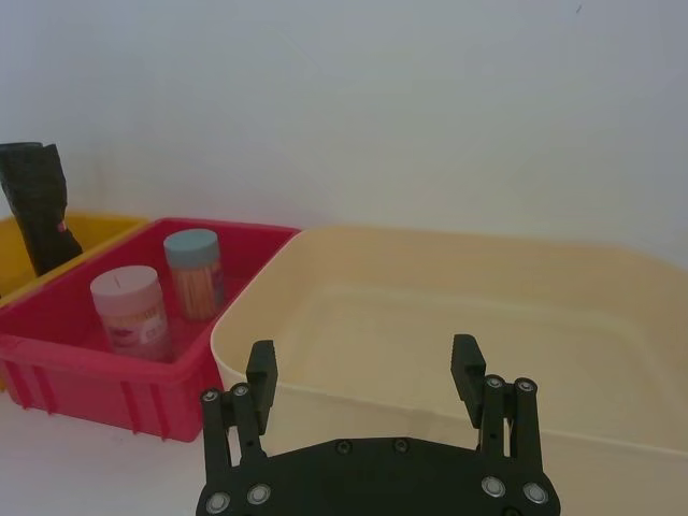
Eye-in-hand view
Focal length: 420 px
<question>What distance separates the spot at pixel (479, 317) from the camera (centimetres)?</question>
<answer>The spot at pixel (479, 317) appears at a camera distance of 41.9 centimetres.</answer>
<question>Estimate depth: the spot at pixel (227, 69). I need it in centimetres.</question>
<answer>The estimated depth of the spot at pixel (227, 69) from the camera is 42.4 centimetres.</answer>
<question>Report the depth value at the spot at pixel (112, 74). I need it in centimetres.</question>
<answer>The spot at pixel (112, 74) sits 45.9 centimetres from the camera.</answer>
<question>For the spot at pixel (434, 405) and the spot at pixel (153, 387), whose distance to the camera is larger?</question>
<answer>Given the spot at pixel (434, 405) and the spot at pixel (153, 387), the farther one from the lens is the spot at pixel (434, 405).</answer>
<question>What is the true 3D distance from the spot at pixel (434, 405) to the spot at pixel (112, 74) (centimetres)?</question>
<answer>The spot at pixel (434, 405) and the spot at pixel (112, 74) are 47.2 centimetres apart.</answer>
<question>Tell me which of the spot at pixel (613, 133) and the spot at pixel (329, 245) is more distant from the lens.</question>
<answer>In this photo, of the spot at pixel (613, 133) and the spot at pixel (329, 245), the more distant one is the spot at pixel (329, 245).</answer>
